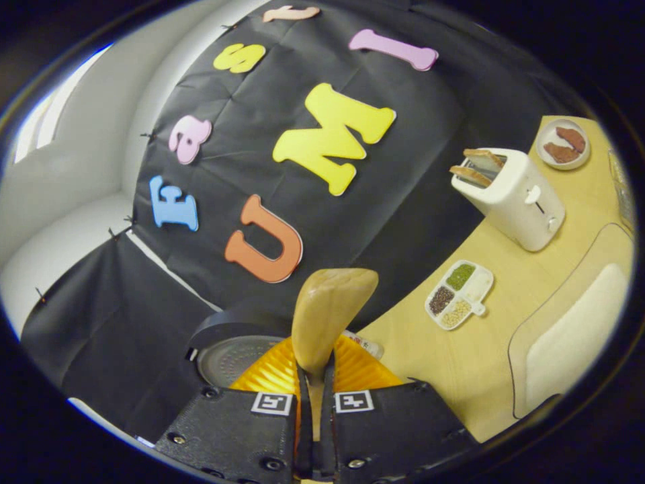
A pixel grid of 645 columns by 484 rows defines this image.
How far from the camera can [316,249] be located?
0.713 meters

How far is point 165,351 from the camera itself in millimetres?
715

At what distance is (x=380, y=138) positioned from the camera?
55.4 centimetres

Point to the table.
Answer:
(468, 363)

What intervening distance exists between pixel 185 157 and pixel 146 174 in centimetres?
33.1

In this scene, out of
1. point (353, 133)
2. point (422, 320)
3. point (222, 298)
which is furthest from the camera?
point (222, 298)

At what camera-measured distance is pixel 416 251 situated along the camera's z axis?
0.637 meters

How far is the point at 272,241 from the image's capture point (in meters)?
0.743

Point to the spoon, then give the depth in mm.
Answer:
(326, 312), 88 mm

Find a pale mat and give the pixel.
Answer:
[569, 336]

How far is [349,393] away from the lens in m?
0.063

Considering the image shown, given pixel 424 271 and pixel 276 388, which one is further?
pixel 424 271

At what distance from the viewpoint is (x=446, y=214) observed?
57.8cm

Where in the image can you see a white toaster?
(512, 195)

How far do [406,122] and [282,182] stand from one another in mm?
457

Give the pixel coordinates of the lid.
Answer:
[230, 359]

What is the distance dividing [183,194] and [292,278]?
0.624 meters

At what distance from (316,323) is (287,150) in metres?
0.683

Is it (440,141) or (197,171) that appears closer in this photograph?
(440,141)

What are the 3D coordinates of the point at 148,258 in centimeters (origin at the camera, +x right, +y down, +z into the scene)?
(-100.4, 10.3, 94.7)

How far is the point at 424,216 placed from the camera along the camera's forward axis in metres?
0.598

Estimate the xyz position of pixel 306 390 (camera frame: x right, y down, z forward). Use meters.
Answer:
(-0.006, 0.072, 0.071)
